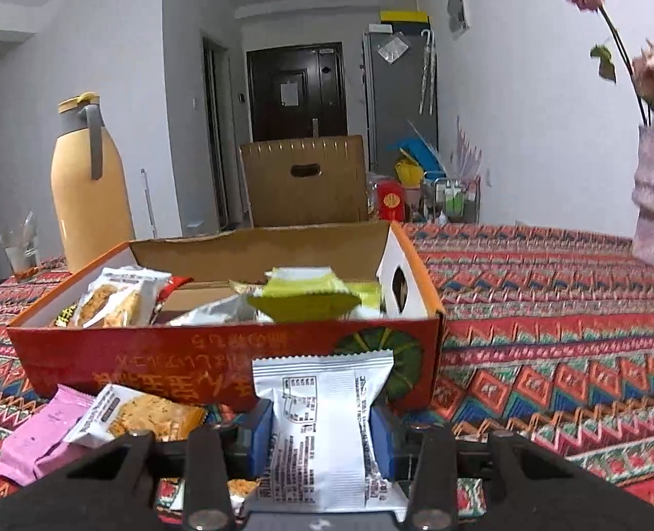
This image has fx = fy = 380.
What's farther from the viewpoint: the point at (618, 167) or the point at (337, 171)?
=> The point at (337, 171).
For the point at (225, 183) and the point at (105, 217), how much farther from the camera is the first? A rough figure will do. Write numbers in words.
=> Three hundred twenty-eight centimetres.
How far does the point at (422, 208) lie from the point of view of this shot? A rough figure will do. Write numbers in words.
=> Two hundred seventeen centimetres.
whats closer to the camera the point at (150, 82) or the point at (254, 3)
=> The point at (150, 82).
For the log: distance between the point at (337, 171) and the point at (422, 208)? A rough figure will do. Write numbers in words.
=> One hundred eleven centimetres.
